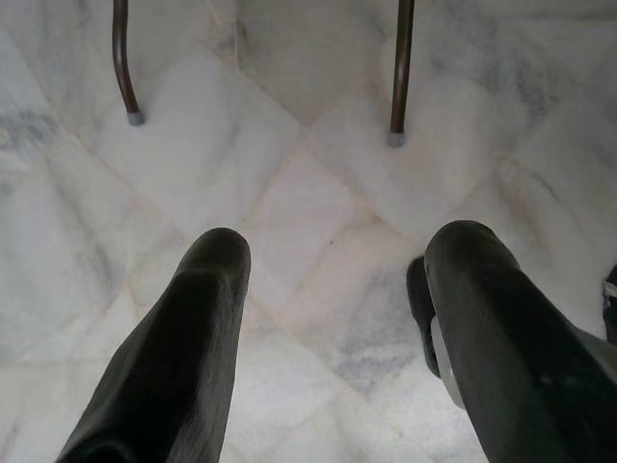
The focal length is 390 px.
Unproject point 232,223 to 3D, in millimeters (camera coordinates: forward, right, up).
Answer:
(669, -134, 10)

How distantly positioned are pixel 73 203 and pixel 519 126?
0.777m

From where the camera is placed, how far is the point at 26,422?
0.751m

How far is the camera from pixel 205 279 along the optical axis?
7.7 centimetres

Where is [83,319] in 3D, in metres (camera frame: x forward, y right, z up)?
(0.723, -0.422, -0.168)

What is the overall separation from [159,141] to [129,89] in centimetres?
9.5

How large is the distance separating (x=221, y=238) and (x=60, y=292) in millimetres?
786

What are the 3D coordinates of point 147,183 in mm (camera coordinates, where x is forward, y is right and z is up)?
(696, -292, 81)

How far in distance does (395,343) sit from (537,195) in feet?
1.041

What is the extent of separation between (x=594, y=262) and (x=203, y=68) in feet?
2.305

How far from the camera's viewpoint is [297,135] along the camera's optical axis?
2.143 feet

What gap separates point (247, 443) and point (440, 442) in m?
0.317

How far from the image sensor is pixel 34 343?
745mm

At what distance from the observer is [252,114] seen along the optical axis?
666 mm

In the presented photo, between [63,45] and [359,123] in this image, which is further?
[63,45]

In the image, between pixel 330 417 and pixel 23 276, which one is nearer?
pixel 330 417

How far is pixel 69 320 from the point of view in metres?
0.729

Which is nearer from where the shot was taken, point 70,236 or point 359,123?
point 359,123

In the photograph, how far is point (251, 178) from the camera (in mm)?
665

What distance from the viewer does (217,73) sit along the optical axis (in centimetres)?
67.7

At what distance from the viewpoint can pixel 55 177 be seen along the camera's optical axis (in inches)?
28.69
